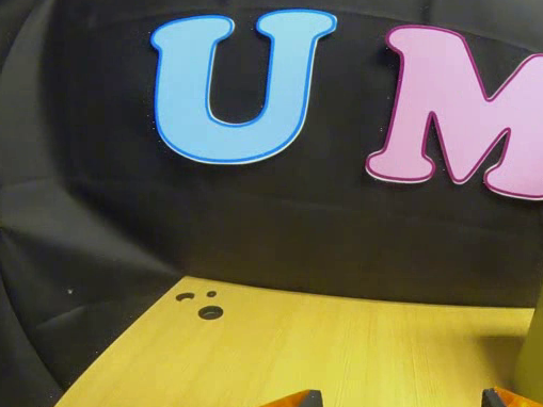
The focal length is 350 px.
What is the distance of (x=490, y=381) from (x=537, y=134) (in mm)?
486

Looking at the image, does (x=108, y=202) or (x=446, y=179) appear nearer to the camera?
(x=446, y=179)

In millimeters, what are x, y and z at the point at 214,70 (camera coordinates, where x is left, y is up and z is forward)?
(112, 248, 537)

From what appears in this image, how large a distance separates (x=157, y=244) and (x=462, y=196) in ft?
2.076

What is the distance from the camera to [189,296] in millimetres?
762

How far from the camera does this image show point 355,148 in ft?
1.756

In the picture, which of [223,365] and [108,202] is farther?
[108,202]

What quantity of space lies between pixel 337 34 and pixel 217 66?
0.656 feet

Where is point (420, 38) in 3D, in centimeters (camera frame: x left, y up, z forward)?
(-19.3, 29.0, 42.6)

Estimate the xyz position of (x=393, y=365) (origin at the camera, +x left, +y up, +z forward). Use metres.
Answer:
(-0.187, -0.310, 0.485)

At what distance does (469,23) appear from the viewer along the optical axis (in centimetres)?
39.3

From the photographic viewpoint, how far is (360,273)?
2.132 feet

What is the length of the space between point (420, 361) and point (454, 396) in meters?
0.105

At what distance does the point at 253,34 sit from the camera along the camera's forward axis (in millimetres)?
498

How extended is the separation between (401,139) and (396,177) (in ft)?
0.241

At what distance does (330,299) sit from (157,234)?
1.371 feet

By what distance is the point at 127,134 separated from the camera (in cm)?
62.6

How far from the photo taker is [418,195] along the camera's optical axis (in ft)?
1.765

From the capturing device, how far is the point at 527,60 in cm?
38.0

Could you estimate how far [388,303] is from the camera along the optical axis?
2.270ft
